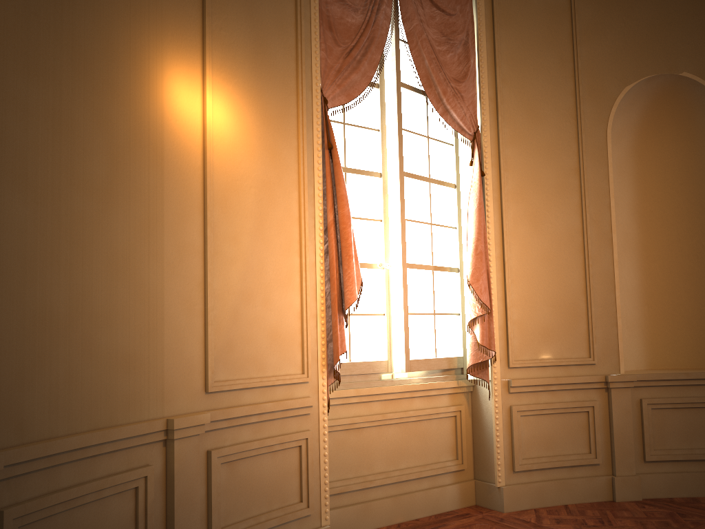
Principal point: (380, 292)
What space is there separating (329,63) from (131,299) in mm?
1977

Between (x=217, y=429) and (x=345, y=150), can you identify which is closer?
(x=217, y=429)

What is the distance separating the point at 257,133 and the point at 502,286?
2015mm

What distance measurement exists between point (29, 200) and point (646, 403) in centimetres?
407

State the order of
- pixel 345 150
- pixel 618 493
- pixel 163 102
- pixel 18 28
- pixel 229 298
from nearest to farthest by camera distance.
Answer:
pixel 18 28 → pixel 163 102 → pixel 229 298 → pixel 345 150 → pixel 618 493

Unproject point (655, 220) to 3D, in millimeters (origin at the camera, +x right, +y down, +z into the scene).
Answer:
(2252, -596, 5012)

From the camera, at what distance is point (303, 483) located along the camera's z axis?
3280 millimetres

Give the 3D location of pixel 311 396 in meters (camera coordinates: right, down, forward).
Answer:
(-0.38, 0.58, 3.39)

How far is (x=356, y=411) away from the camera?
12.7 ft

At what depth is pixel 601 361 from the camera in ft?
14.6

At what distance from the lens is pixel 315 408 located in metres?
3.41

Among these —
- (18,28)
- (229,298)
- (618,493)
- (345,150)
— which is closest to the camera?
(18,28)

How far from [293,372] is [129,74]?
1.64m

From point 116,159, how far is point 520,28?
3.27 meters

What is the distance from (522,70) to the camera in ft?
14.8

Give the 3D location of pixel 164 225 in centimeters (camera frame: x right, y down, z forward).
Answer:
(-94, -29, 267)

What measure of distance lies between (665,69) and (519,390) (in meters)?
2.70

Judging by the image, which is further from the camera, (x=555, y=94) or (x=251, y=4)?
(x=555, y=94)

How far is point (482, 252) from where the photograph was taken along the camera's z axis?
415cm

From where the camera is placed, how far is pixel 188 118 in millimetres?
2839

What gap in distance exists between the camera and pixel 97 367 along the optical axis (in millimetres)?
2298

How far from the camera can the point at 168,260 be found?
2670 millimetres

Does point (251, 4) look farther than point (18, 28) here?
Yes
